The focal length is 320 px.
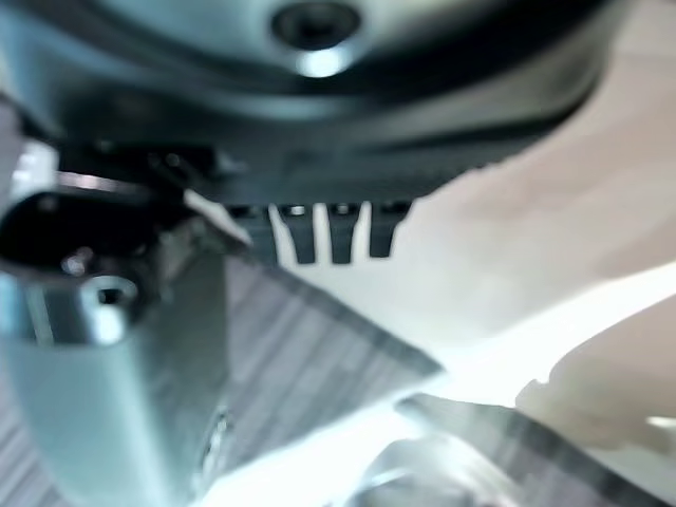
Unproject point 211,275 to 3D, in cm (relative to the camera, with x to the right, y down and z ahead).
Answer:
(-3.7, 0.3, 9.5)

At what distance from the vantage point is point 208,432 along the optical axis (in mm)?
120

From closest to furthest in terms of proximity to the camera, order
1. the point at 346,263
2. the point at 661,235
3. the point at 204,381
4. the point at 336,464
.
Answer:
the point at 204,381
the point at 346,263
the point at 661,235
the point at 336,464

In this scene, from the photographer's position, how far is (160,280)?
0.072 meters

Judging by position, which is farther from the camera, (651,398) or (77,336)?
(651,398)

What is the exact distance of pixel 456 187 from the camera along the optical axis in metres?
0.217

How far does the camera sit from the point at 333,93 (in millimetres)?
45

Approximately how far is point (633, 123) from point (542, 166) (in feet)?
0.200

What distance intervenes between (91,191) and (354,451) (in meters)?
0.552

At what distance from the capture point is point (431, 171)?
0.197ft

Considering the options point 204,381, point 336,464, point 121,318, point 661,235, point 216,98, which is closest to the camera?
point 216,98

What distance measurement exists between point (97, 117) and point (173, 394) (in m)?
0.073

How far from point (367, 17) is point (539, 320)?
0.743 ft

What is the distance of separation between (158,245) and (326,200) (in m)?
0.039

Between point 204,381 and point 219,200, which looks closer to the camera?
point 219,200

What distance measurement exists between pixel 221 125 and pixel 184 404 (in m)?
0.085

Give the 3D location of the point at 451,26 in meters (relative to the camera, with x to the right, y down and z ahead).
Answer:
(0.015, -0.031, 0.042)

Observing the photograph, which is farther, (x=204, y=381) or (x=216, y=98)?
(x=204, y=381)

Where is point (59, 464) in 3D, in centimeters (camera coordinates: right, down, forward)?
(-7.9, 5.7, 8.9)

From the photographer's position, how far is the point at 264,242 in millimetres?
122

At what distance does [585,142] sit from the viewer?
20.3cm

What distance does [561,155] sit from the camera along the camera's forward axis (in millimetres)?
204

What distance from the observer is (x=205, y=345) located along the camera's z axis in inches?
3.90
